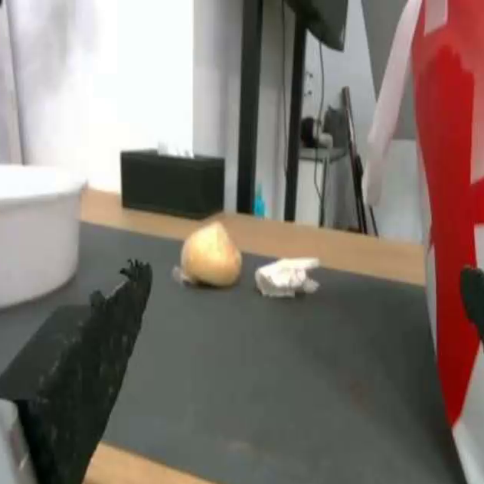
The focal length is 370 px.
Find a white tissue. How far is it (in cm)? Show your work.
Pixel: (282, 278)
Opposite edges: (256, 279), (309, 276)
Size in the image = √((309 - 256)² + (279 - 276)²) = 53 px
Physical size ≈ 6.8 cm
Distance from the camera = focal length · physical size / size in the image = 370 · 6.8 / 53 = 47.5 cm
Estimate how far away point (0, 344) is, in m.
0.356
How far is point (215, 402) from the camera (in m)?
0.300
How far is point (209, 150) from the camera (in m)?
0.995
